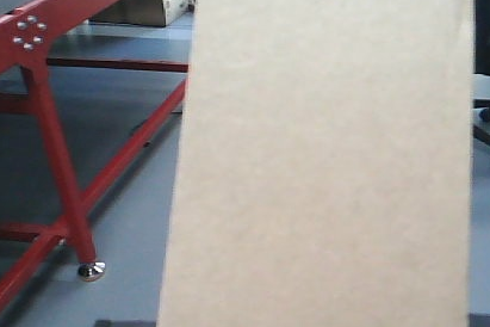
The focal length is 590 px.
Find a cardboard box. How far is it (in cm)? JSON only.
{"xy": [318, 227], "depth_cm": 8.6}
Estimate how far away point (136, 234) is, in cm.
189.4
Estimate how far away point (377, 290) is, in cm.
8.4
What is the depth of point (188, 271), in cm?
8.6
